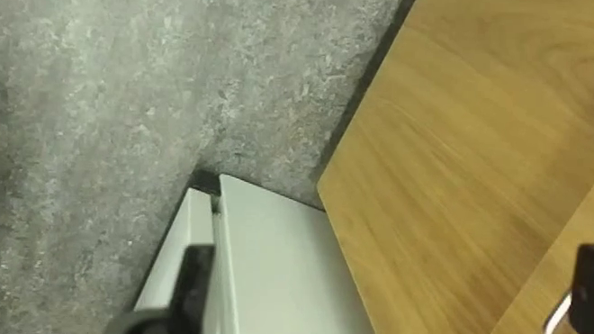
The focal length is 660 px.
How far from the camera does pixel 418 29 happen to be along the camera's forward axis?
0.942 metres

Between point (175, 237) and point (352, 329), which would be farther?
point (175, 237)

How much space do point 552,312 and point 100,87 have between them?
34.57 inches

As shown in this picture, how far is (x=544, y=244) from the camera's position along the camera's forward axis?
1.700 feet

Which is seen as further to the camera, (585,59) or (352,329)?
(352,329)

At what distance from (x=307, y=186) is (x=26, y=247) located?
1.739ft

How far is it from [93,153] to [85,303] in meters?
0.306

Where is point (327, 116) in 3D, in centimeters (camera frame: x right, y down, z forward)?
(5.2, -8.9, 117.5)

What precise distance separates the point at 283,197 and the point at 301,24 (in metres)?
0.308

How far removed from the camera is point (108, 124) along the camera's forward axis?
3.722ft

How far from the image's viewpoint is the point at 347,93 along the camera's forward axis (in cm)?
116.4

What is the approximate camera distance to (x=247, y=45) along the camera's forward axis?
1.114m

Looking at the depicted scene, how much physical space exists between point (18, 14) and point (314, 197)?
59.8 cm

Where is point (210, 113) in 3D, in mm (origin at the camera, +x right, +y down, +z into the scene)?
(-152, -93, 1147)

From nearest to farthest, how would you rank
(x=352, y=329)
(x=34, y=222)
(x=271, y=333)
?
(x=271, y=333)
(x=352, y=329)
(x=34, y=222)

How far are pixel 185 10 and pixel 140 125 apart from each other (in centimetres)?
21.4

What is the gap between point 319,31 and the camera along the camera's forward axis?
1.121 m

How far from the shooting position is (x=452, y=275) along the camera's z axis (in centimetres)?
62.0

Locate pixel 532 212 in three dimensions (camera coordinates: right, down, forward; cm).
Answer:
(19.1, 3.8, 54.8)

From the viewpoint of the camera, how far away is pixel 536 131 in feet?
1.921

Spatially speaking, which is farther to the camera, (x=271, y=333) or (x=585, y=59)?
(x=271, y=333)

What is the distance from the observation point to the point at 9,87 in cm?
109.6

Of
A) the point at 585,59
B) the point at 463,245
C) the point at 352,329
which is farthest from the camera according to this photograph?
the point at 352,329
